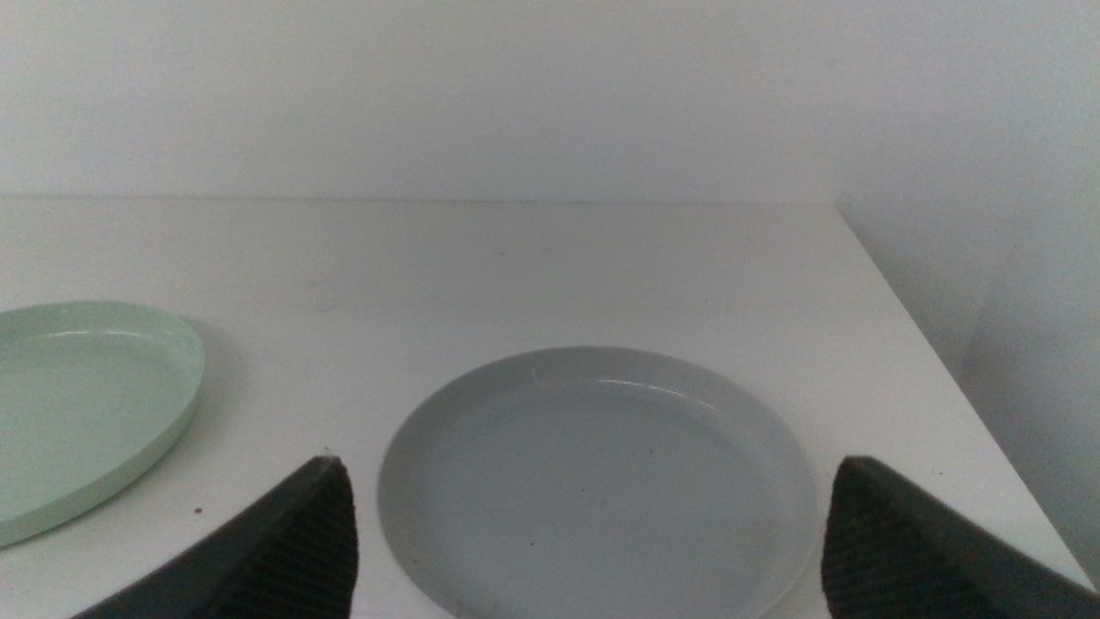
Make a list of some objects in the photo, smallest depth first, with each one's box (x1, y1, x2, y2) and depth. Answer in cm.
gray plate: [378, 347, 820, 619], 35.4 cm
light green plate: [0, 301, 205, 547], 39.9 cm

